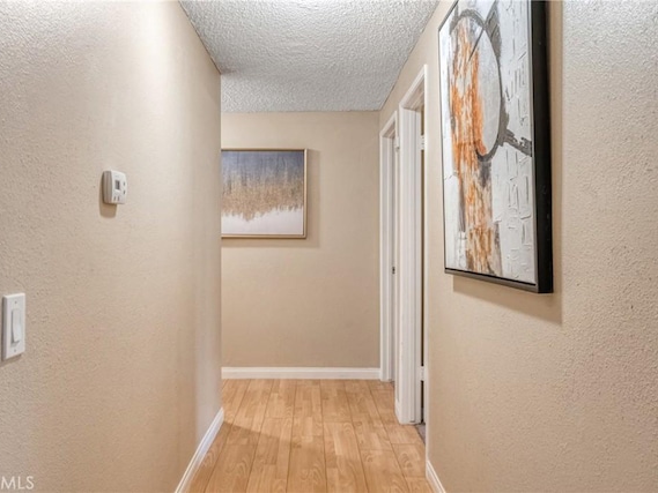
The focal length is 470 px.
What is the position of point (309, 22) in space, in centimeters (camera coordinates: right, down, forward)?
(-10, -112, 234)

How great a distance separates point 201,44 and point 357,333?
8.34 feet

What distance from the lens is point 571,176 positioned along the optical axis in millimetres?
1067

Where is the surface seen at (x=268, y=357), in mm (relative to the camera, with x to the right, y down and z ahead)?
(-514, 947, 4003)

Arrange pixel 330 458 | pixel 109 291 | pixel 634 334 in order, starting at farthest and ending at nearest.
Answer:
1. pixel 330 458
2. pixel 109 291
3. pixel 634 334

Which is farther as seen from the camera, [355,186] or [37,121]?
[355,186]

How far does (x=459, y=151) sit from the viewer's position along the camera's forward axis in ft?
5.68

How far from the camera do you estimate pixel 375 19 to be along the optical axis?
231 centimetres

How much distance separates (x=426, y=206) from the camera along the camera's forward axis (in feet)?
7.84

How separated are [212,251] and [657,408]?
2.35 m

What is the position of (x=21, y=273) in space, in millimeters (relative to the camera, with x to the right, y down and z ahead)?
(-629, 54, 946)

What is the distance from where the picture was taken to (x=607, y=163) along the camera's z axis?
36.9 inches

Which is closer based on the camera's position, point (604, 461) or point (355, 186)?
point (604, 461)

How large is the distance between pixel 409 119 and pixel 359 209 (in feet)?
3.78

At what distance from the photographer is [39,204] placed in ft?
3.32

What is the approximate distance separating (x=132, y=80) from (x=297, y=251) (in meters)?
2.53

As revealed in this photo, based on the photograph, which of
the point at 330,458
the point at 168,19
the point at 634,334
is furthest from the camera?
the point at 330,458

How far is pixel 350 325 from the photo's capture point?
13.2 feet

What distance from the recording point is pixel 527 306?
129cm

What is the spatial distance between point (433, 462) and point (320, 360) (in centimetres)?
183

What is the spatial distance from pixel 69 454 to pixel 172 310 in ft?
2.97

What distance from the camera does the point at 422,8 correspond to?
220 centimetres

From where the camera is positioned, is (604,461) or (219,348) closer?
(604,461)
